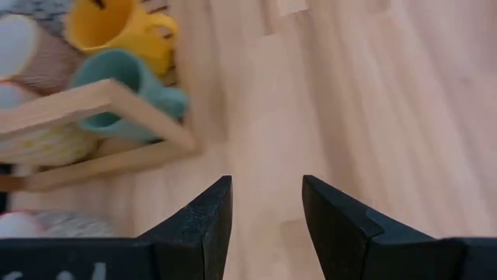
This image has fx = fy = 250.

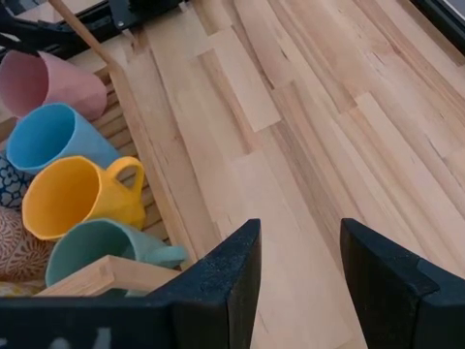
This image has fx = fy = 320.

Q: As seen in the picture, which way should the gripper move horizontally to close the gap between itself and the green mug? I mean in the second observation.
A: Left
